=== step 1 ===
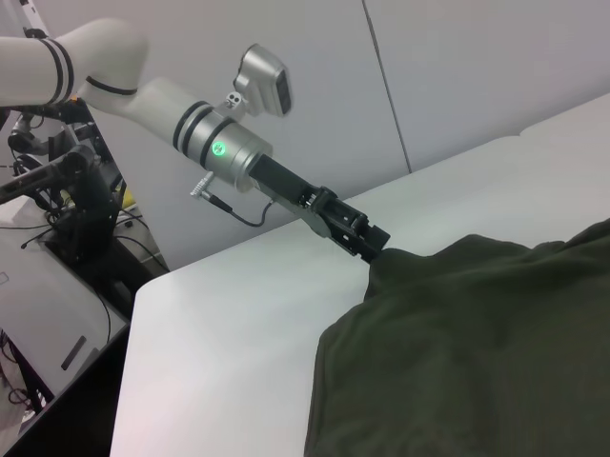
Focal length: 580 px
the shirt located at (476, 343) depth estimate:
45 centimetres
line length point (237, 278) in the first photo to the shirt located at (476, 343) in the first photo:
35 centimetres
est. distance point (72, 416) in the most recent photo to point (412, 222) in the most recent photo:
45 centimetres
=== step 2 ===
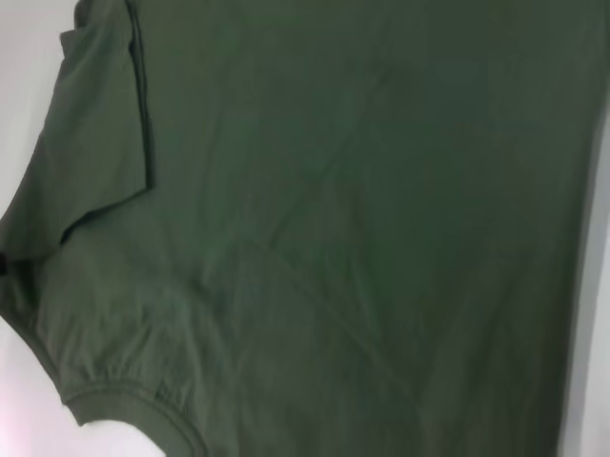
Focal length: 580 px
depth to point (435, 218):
26 centimetres
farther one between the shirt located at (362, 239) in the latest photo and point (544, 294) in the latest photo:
The shirt located at (362, 239) in the latest photo
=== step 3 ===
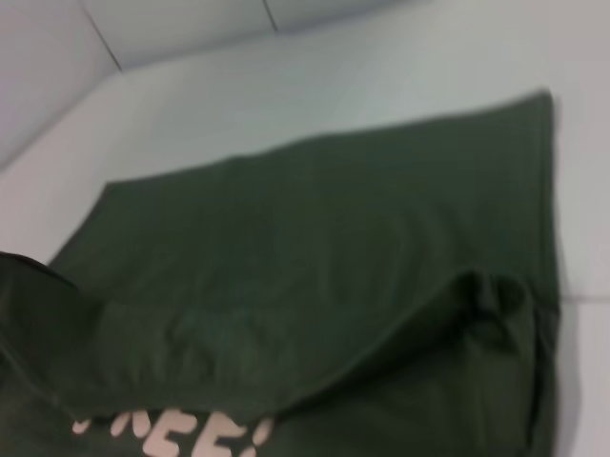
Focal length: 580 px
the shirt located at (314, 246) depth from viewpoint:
47 centimetres
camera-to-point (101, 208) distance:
68 centimetres
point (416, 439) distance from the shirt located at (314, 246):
20 centimetres
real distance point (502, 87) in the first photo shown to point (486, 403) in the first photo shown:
58 centimetres
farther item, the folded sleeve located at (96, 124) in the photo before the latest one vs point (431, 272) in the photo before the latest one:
The folded sleeve located at (96, 124) in the photo before the latest one
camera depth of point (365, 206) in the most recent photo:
49 centimetres
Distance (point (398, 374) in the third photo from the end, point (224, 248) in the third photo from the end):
46 centimetres
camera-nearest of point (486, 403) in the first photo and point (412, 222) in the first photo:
Point (486, 403) in the first photo
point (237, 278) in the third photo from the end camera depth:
72 centimetres
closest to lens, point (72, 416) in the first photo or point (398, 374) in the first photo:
Point (398, 374) in the first photo
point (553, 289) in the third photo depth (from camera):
35 centimetres
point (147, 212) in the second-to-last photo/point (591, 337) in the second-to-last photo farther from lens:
Point (147, 212) in the second-to-last photo
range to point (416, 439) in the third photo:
31 centimetres
